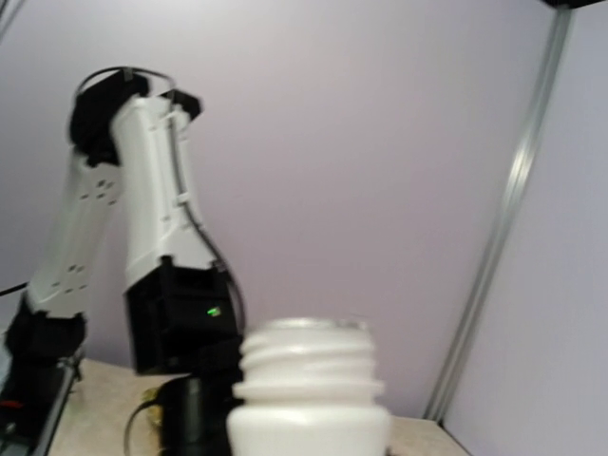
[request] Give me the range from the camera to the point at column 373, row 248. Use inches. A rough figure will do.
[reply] Estimated at 36 in.
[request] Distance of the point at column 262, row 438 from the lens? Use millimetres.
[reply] 77 mm from the camera.
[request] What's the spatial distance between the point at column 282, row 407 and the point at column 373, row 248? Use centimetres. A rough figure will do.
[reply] Around 86 cm, point to point.
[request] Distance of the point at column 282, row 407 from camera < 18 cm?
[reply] Yes
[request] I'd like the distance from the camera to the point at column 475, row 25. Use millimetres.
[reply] It's roughly 909 mm from the lens.
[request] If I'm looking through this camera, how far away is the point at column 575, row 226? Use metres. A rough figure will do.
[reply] The point at column 575, row 226 sits about 0.81 m away.
